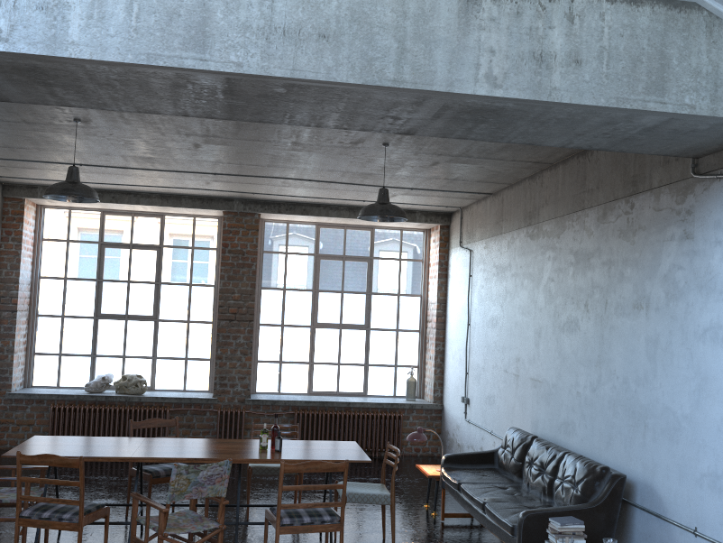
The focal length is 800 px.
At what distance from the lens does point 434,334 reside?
42.5ft

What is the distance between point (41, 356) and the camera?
12704mm

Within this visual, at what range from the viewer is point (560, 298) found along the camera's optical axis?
8182mm

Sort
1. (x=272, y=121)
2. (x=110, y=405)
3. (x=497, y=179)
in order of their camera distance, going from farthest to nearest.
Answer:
(x=110, y=405) → (x=497, y=179) → (x=272, y=121)

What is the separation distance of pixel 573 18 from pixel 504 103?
61cm

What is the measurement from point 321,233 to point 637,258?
7.48 m

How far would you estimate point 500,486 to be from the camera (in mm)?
7669

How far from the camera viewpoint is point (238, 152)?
8772 mm

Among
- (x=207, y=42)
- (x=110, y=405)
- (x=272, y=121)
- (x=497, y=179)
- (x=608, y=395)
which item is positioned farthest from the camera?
(x=110, y=405)

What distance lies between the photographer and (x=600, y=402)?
7.13 meters

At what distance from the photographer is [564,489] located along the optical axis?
677 cm

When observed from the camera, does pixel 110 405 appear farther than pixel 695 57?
Yes

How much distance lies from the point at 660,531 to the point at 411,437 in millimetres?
3448

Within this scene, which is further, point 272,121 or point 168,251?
point 168,251

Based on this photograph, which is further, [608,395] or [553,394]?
[553,394]

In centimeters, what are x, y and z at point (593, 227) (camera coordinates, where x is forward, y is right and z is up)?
(747, 218, 41)

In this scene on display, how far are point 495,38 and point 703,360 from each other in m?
2.78

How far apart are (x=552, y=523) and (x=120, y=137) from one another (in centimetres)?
559

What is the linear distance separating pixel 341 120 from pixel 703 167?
2.65 meters

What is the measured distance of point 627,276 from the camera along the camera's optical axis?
6.74 m

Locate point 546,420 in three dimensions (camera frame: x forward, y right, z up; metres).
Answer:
(8.38, 1.95, -1.57)

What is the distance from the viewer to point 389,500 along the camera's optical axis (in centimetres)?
738

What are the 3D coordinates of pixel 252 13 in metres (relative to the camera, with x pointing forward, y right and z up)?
(4.24, -0.57, 1.37)
